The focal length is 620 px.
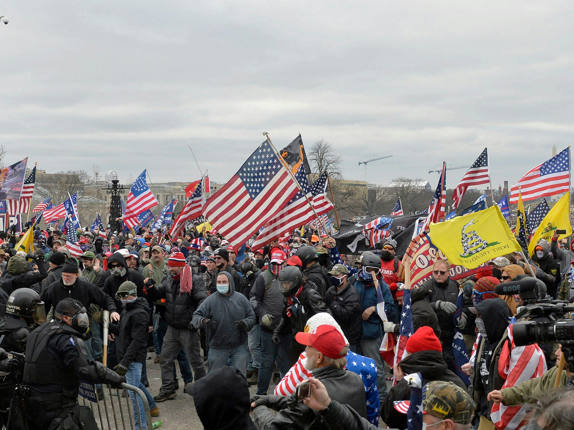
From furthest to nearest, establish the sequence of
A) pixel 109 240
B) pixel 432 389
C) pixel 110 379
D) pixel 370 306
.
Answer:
pixel 109 240 > pixel 370 306 > pixel 110 379 > pixel 432 389

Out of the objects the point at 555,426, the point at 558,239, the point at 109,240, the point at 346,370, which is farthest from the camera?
the point at 109,240

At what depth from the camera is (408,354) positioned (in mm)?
4191

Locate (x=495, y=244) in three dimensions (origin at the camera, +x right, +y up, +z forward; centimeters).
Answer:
(241, -35, 749)

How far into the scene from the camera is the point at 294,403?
3002 mm

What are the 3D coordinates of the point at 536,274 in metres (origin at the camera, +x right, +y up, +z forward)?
(3.97, -0.96, 10.35)

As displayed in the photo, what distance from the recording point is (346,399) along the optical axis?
3.84 metres

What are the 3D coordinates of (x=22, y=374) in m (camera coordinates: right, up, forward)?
(-2.39, -1.45, 5.35)

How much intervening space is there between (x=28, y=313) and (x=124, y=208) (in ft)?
53.3

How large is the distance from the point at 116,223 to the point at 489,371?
20.1m

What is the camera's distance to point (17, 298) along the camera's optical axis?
5832 millimetres

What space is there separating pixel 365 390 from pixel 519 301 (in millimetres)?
2238

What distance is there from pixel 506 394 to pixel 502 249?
3440 mm

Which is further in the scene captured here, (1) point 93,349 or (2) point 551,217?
(2) point 551,217

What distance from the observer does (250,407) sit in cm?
294

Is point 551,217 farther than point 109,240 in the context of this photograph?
No

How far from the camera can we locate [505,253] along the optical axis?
741 centimetres

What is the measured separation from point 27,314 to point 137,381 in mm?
2282

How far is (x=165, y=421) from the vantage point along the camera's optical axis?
7.52m

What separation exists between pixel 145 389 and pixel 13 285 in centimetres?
300

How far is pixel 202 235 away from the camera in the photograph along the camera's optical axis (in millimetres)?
22924

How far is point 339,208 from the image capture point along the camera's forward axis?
49365 millimetres

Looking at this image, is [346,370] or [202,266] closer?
[346,370]
